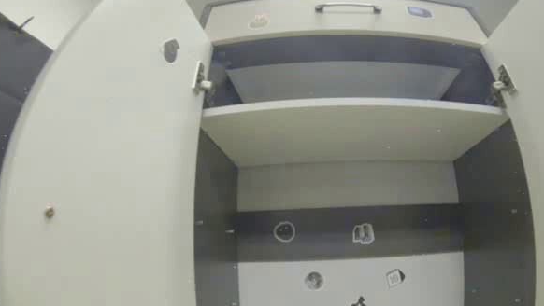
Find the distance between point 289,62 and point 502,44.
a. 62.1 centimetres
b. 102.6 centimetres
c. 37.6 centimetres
c

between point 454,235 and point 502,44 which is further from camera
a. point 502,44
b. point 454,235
b

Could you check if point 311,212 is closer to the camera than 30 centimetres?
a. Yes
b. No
b

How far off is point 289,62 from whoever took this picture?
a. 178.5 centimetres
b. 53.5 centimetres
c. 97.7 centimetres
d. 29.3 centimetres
b

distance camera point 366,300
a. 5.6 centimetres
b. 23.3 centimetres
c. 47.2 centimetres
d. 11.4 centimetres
c

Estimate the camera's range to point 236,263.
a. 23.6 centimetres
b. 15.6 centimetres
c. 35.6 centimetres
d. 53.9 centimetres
d

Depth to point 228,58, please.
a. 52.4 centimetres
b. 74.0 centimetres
a

